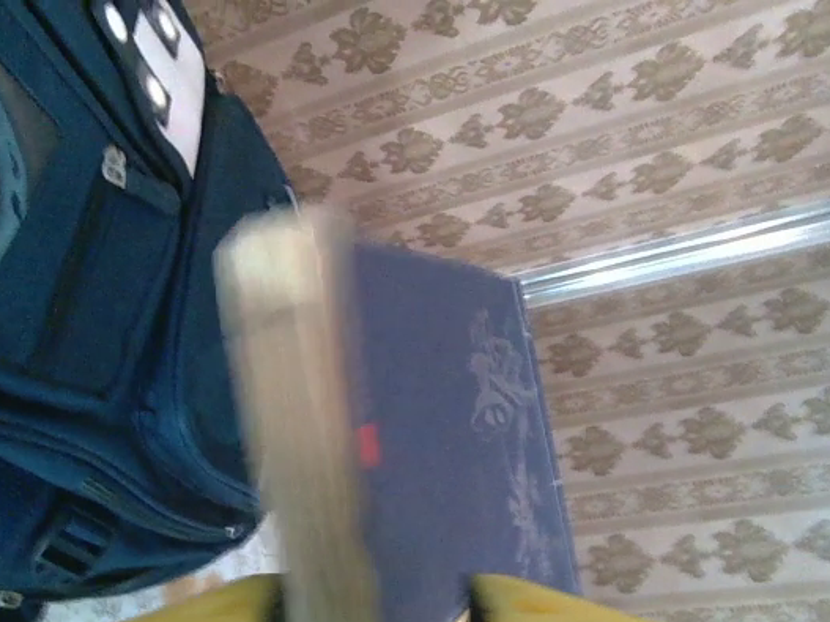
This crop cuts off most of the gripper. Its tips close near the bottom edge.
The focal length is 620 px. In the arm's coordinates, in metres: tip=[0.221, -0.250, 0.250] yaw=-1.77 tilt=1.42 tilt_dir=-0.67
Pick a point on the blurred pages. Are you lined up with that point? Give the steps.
Blurred pages: at (307, 474)
Spot straight below the gripper: (377, 603)
Error right in the picture ~ -0.019 m
Error up in the picture ~ 0.013 m
Picture right, in the arm's axes = (cos(yaw), sin(yaw)) = (cos(-1.77), sin(-1.77)) = (-0.198, -0.980)
Picture up, in the arm's axes = (-sin(yaw), cos(yaw)) = (0.980, -0.198)
Move = error right * picture right + error up * picture up = -0.019 * (-0.198, -0.980) + 0.013 * (0.980, -0.198) = (0.017, 0.016) m
Goal = tip + move = (0.221, -0.250) + (0.017, 0.016) = (0.238, -0.234) m
Length of the move = sqrt(0.017**2 + 0.016**2) = 0.023 m
Lined up (within 0.02 m)? 0.023 >= 0.02, so no
